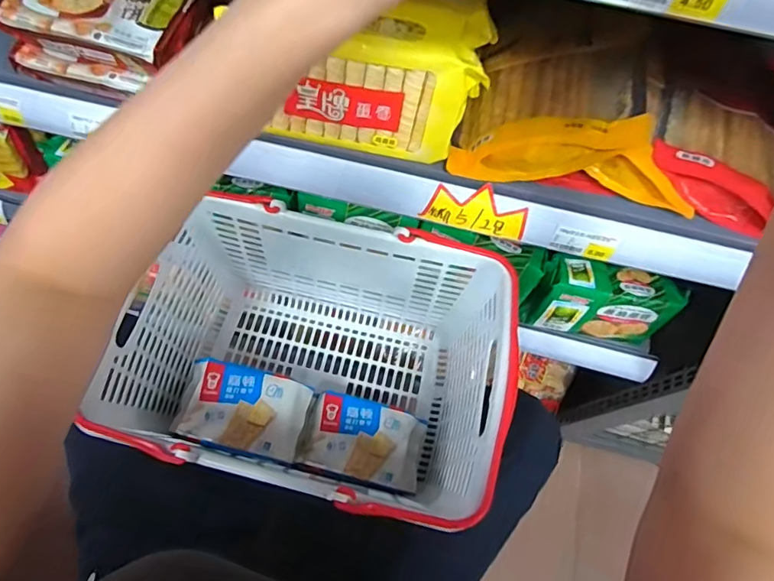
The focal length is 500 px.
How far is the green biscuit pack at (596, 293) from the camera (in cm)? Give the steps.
Edge pixels: (538, 284), (678, 313)
Actual span ~ 19.6 cm
Span in pixels = sqrt((678 - 538)**2 + (313 - 284)**2) = 143 px
Depth = focal length * actual span / span in pixels = 500 * 19.6 / 143 = 68.5 cm
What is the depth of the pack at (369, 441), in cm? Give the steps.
Edge pixels: (305, 425), (420, 454)
Actual span ~ 16.2 cm
Span in pixels = sqrt((420 - 305)**2 + (454 - 425)**2) = 119 px
Depth = focal length * actual span / span in pixels = 500 * 16.2 / 119 = 68.1 cm
